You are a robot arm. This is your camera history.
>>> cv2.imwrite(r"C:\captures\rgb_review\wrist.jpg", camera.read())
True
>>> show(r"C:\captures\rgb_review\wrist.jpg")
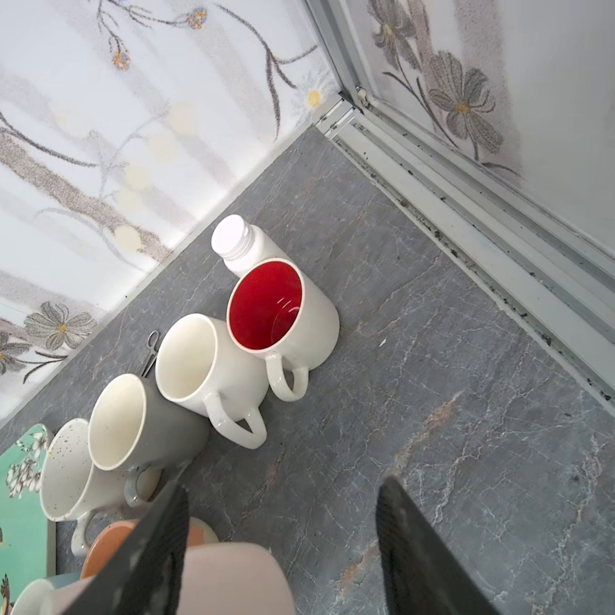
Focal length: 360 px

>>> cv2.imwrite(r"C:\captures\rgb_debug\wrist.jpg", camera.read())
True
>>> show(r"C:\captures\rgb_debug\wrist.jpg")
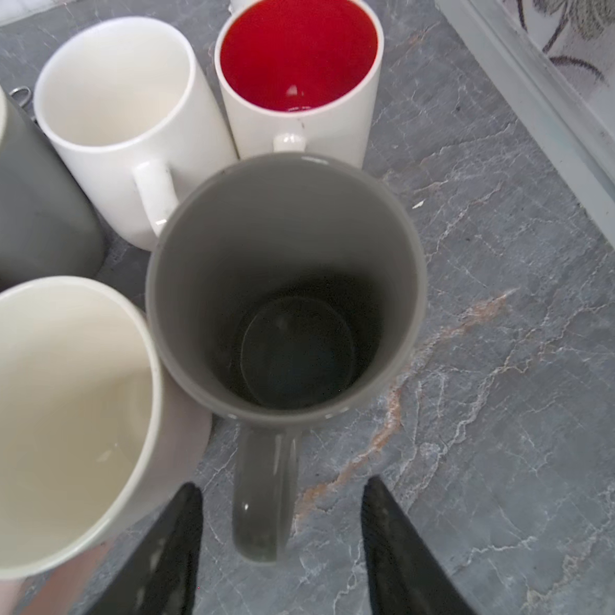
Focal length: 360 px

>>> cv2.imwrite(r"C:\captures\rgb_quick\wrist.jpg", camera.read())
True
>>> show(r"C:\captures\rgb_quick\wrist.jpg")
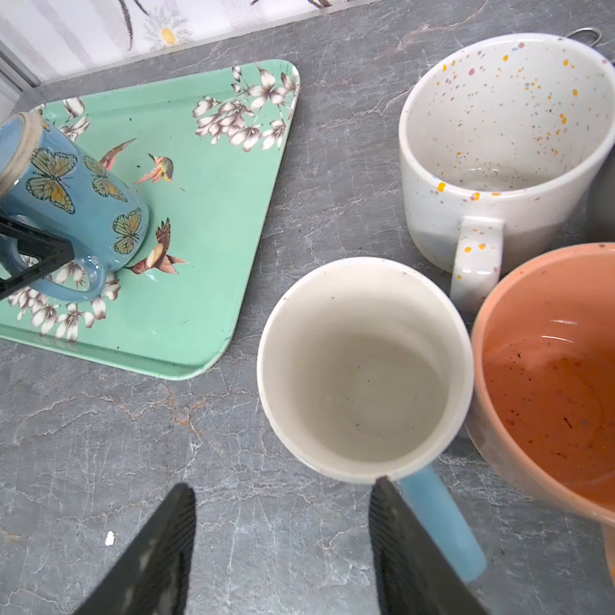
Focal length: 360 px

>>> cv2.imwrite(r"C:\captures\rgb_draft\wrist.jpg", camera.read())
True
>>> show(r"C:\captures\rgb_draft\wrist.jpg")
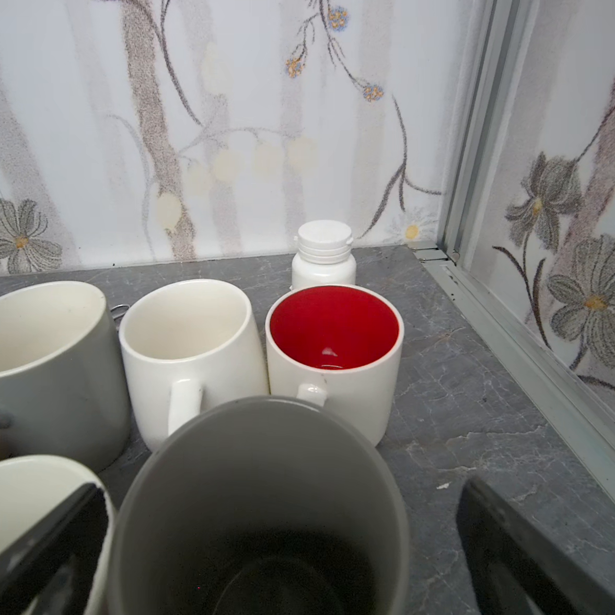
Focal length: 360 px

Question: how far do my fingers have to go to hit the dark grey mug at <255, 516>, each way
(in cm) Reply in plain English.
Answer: The gripper-frame move from the fingertips to the dark grey mug at <255, 516> is 0.9 cm left, 6.6 cm down and 4.0 cm forward.

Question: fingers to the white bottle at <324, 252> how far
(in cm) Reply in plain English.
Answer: The distance separating the white bottle at <324, 252> from the fingertips is 18.2 cm.

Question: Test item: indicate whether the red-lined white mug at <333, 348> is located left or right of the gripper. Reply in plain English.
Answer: To line up with the red-lined white mug at <333, 348>, the gripper must shift right.

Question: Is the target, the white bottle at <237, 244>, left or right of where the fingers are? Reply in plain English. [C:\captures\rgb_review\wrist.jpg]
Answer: To line up with the white bottle at <237, 244>, the gripper must shift left.

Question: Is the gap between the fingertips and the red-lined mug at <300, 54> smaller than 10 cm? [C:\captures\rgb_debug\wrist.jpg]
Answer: No

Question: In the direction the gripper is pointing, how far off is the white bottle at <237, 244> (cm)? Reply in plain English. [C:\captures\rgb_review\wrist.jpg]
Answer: The gripper's remaining advance to be level with the white bottle at <237, 244> is 25.2 cm.

